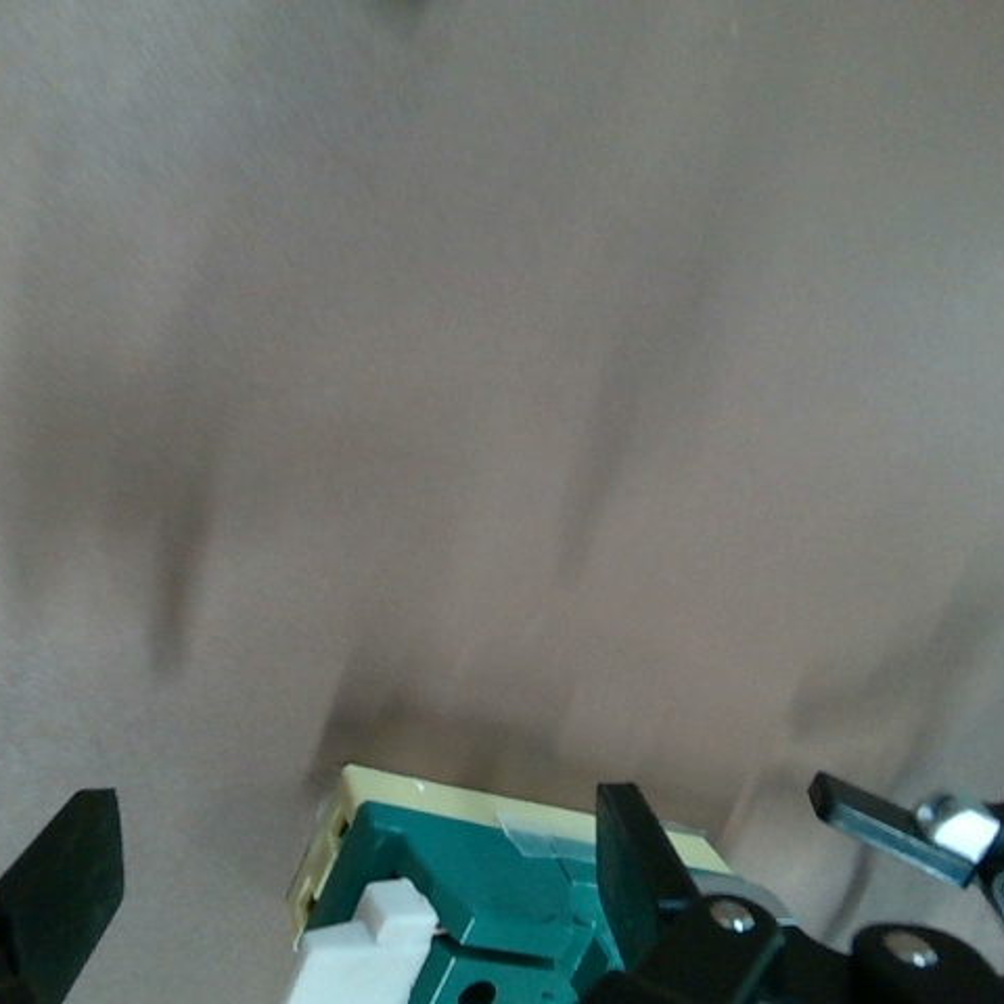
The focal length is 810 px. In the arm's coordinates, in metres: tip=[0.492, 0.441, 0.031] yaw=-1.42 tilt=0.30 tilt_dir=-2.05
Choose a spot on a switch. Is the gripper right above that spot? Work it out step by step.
Switch: pixel (492, 900)
Going straight down, the gripper lands at: (330, 708)
Gap right in the image ≈ 0.027 m
Gap up in the image ≈ -0.027 m
Image right, in the arm's axes = (cos(yaw), sin(yaw)) = (cos(-1.42), sin(-1.42)) = (0.150, -0.989)
Image up, in the arm's axes = (-sin(yaw), cos(yaw)) = (0.989, 0.150)
Move = gap right × image right + gap up × image up = 0.027 × (0.150, -0.989) + (-0.027) × (0.989, 0.150) = (-0.023, -0.031) m
Target = tip + move = (0.492, 0.441) + (-0.023, -0.031) = (0.469, 0.410) m
Length of the move = √((-0.023)² + (-0.031)²) = 0.039 m
Lined up (within 0.02 m)? 0.039 ≥ 0.02, so no
